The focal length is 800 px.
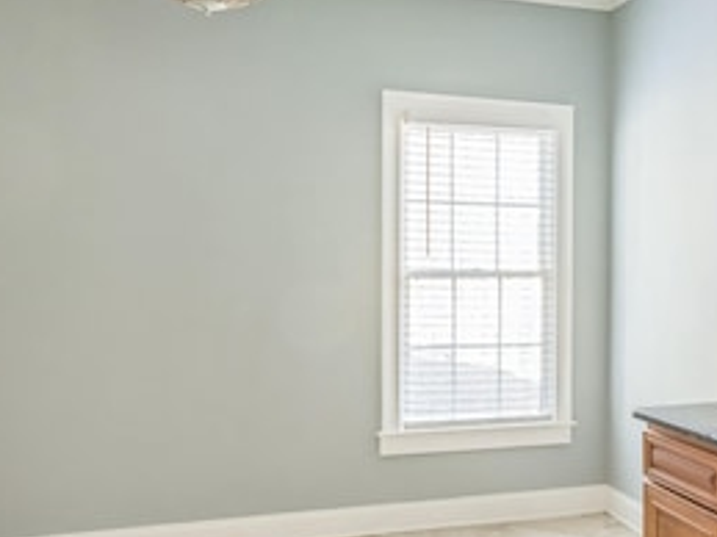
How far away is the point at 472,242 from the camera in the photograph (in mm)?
3913

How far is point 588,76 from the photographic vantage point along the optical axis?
158 inches

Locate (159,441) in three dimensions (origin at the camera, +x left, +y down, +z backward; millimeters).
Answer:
(851, 776, -3716)

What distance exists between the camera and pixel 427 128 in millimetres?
3879

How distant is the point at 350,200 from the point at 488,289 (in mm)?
800

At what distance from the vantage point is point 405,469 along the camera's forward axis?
387 centimetres

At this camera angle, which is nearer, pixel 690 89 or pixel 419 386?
pixel 690 89

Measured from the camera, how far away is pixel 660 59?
353 cm

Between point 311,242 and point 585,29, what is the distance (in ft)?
5.82

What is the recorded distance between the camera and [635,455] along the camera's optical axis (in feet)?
12.1

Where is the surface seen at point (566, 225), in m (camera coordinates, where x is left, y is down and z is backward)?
(-1.07, -0.22, -3.97)

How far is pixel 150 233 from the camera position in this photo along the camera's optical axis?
3.72 m

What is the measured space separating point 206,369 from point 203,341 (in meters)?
0.13

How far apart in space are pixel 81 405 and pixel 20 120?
1.23 m

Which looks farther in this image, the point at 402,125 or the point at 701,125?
the point at 402,125

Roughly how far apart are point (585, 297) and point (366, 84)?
152 centimetres

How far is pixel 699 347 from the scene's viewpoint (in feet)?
10.4

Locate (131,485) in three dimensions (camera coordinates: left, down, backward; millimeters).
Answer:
(965, 965, -3698)

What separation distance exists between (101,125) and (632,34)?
249cm

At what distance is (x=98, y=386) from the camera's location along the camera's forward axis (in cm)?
369
